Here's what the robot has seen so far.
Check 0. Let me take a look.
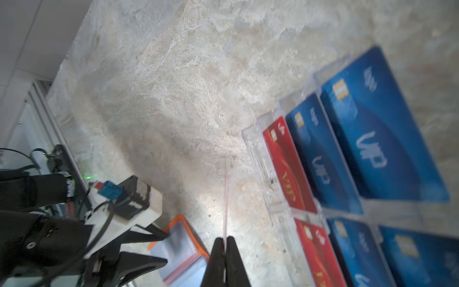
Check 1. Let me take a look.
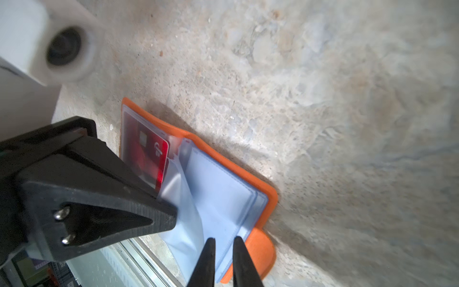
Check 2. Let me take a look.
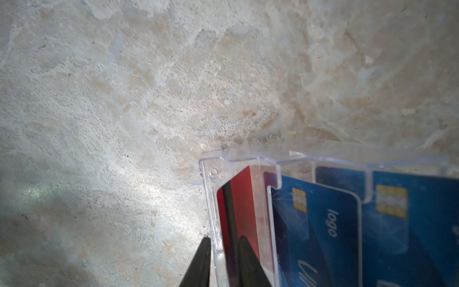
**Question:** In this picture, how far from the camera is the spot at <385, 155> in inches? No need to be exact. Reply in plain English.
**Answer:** From where the picture was taken, the spot at <385, 155> is about 6 in away.

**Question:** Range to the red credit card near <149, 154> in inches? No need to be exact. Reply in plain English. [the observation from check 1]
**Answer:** The range from the camera to the red credit card near <149, 154> is 5 in.

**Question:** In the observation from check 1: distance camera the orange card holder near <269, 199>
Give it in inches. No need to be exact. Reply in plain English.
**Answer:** The distance from the camera to the orange card holder near <269, 199> comes out to 4 in.

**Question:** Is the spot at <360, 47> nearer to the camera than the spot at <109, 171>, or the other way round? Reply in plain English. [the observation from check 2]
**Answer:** The spot at <109, 171> and the spot at <360, 47> differ in depth, and the closer of them is the spot at <360, 47>.

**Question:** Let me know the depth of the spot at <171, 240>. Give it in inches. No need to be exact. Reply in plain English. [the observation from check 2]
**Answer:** The spot at <171, 240> has a depth from the camera of 7 in.

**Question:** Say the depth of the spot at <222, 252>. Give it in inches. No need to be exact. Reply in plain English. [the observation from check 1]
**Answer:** The distance from the camera to the spot at <222, 252> is 5 in.

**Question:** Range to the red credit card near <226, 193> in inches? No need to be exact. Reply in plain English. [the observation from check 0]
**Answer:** The red credit card near <226, 193> appears at a camera distance of 9 in.

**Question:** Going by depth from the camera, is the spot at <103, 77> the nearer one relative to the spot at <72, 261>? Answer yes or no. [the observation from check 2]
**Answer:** yes

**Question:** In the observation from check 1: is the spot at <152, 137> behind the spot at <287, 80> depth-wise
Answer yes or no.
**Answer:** yes

